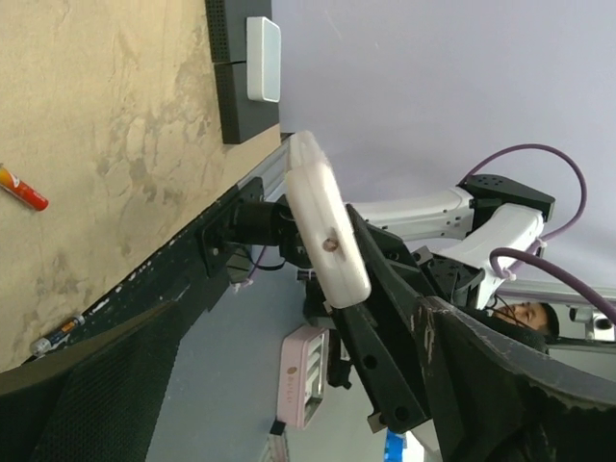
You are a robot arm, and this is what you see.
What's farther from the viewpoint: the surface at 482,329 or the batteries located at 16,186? The batteries located at 16,186
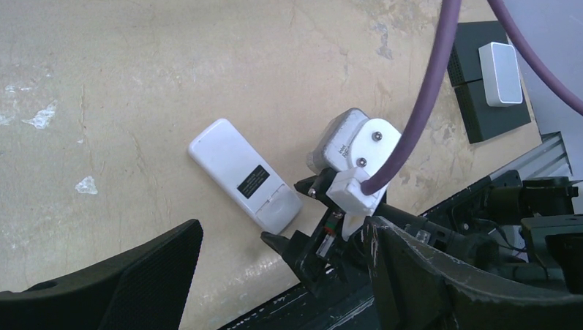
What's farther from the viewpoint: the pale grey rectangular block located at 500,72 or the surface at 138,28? The pale grey rectangular block located at 500,72
